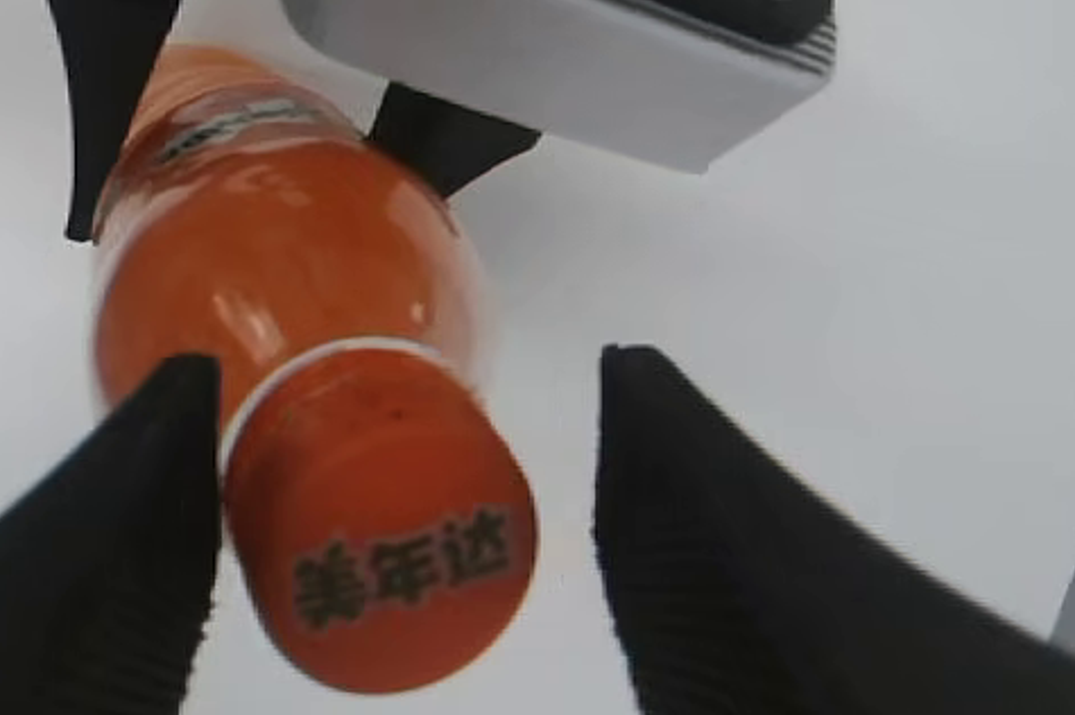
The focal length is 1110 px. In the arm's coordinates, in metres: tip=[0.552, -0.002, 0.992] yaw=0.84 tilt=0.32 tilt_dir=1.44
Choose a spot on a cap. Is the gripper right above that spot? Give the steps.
Cap: pixel (381, 507)
Where the gripper would land: (412, 439)
Gap right in the picture ≈ -0.008 m
Gap up in the picture ≈ 0.001 m
Picture right, in the arm's axes = (cos(yaw), sin(yaw)) = (cos(0.84), sin(0.84)) = (0.667, 0.745)
Picture up, in the arm's axes = (-sin(yaw), cos(yaw)) = (-0.745, 0.667)
Move = gap right * picture right + gap up * picture up = -0.008 * (0.667, 0.745) + 0.001 * (-0.745, 0.667) = (-0.006, -0.005) m
Goal = tip + move = (0.552, -0.002) + (-0.006, -0.005) = (0.546, -0.007) m
Distance to move = sqrt((-0.006)^2 + (-0.005)^2) = 0.008 m
Lined up (within 0.02 m)? 0.008 < 0.02, so yes
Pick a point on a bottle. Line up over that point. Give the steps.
Bottle: pixel (265, 243)
Where the gripper would land: (412, 439)
Gap right in the picture ≈ -0.011 m
Gap up in the picture ≈ 0.013 m
Picture right, in the arm's axes = (cos(yaw), sin(yaw)) = (cos(0.84), sin(0.84)) = (0.667, 0.745)
Picture up, in the arm's axes = (-sin(yaw), cos(yaw)) = (-0.745, 0.667)
Move = gap right * picture right + gap up * picture up = -0.011 * (0.667, 0.745) + 0.013 * (-0.745, 0.667) = (-0.017, 0.000) m
Goal = tip + move = (0.552, -0.002) + (-0.017, 0.000) = (0.535, -0.002) m
Distance to move = sqrt((-0.017)^2 + 0.000^2) = 0.017 m
Already lined up (within 0.02 m)? 0.017 < 0.02, so yes
